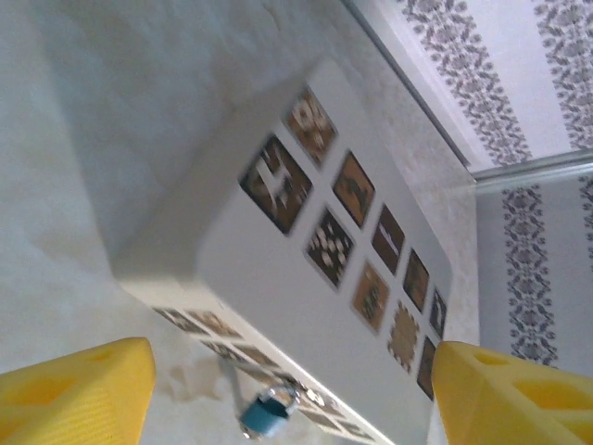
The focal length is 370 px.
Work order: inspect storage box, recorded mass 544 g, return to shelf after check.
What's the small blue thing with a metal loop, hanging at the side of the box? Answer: It looks like a small padlock.
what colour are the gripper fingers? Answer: Yellow
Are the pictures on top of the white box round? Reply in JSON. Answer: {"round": false, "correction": "the pictures on top of the white box are square"}
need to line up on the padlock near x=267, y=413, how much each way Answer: Left: 2 centimetres / down: 13 centimetres.
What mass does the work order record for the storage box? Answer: The work order records a mass of 544 g.
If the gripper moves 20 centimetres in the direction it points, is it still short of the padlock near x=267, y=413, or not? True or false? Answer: False.
